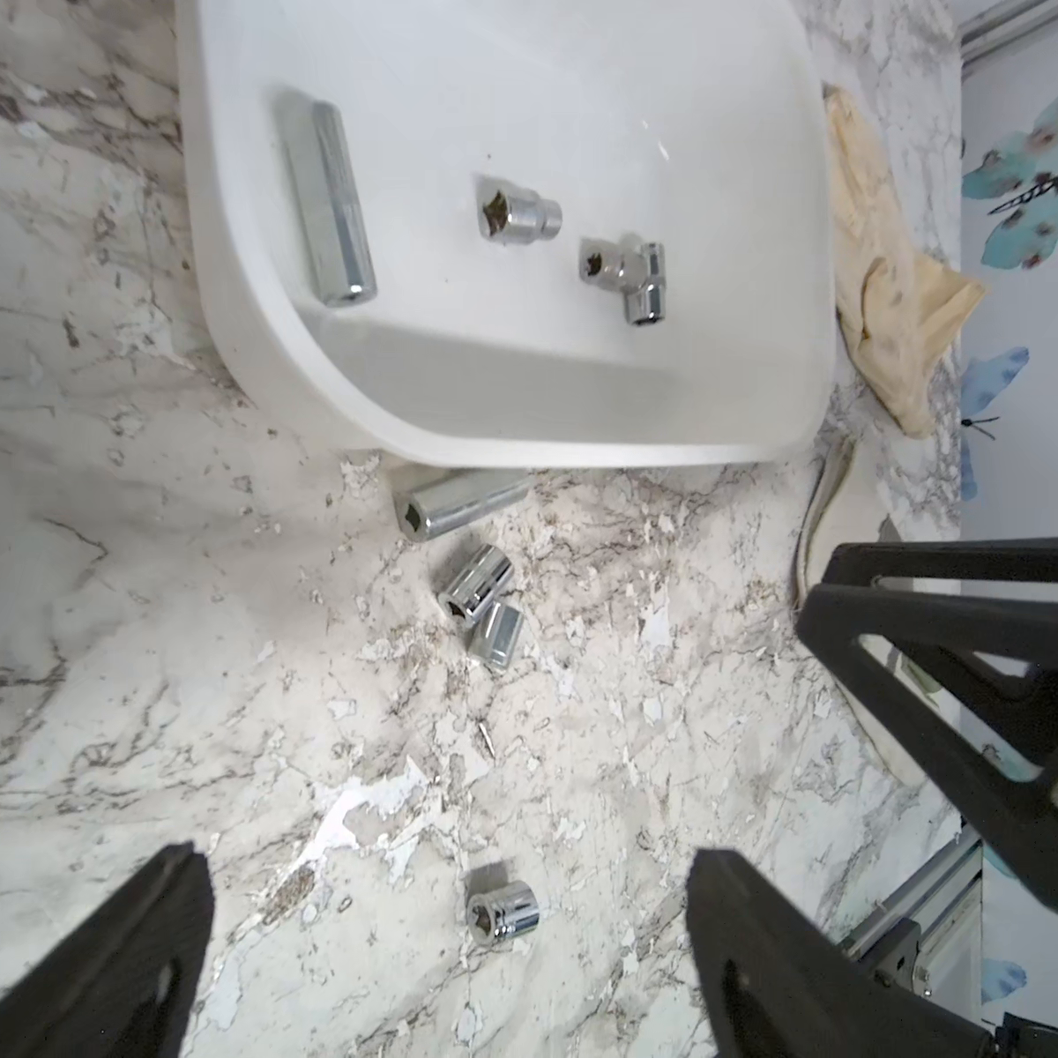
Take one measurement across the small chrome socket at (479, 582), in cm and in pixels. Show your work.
Real size ≈ 2.7 cm
Endpoints: (451, 614), (506, 555)
Size in the image = √((506 − 451)² + (614 − 555)²) = 81 px
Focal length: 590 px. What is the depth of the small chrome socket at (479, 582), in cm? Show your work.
Depth = focal length × real size / size in the image = 590 × 2.7 / 81 = 19.7 cm
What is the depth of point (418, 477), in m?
0.204
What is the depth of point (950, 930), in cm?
53.2
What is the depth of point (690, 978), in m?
0.300
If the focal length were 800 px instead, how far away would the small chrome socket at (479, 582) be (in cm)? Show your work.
Depth = focal length × real size / size in the image = 800 × 2.7 / 81 = 26.7 cm
